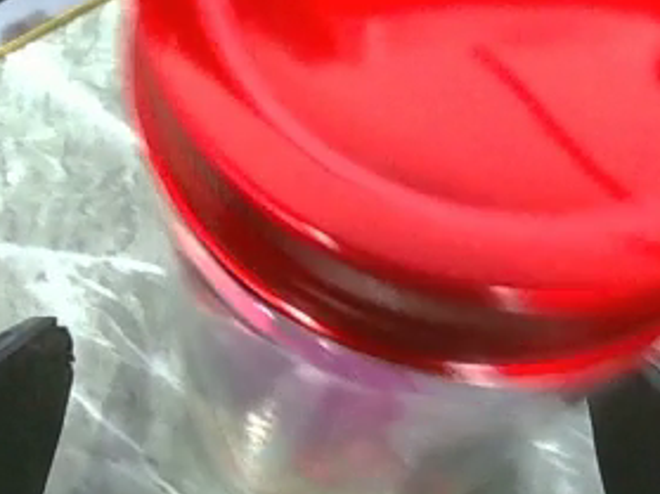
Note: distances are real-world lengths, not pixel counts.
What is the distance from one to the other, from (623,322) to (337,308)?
0.073ft

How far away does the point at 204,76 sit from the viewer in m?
0.071

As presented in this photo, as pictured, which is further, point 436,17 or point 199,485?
point 199,485

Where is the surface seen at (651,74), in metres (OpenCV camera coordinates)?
(0.026, -0.014, 0.074)

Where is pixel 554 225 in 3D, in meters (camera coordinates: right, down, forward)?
(0.017, -0.002, 0.068)

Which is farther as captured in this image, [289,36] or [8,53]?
[8,53]

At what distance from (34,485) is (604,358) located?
0.093 meters

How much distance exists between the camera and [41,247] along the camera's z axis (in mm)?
194

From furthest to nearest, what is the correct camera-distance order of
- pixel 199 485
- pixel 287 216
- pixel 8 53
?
1. pixel 8 53
2. pixel 199 485
3. pixel 287 216

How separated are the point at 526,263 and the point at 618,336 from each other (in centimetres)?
1.2

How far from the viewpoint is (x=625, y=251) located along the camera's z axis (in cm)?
6.8

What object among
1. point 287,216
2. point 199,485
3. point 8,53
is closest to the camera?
point 287,216

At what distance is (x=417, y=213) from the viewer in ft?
0.222

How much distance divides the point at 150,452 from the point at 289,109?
0.405 ft

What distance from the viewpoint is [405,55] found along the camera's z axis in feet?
0.240

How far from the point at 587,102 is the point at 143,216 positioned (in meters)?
0.140

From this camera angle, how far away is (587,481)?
18.4cm

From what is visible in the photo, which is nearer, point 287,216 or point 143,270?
point 287,216

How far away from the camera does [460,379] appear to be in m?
0.076

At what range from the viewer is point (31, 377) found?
0.135 m

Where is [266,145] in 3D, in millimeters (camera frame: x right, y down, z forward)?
(-5, -8, 69)

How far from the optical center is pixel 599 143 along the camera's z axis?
7.1 cm
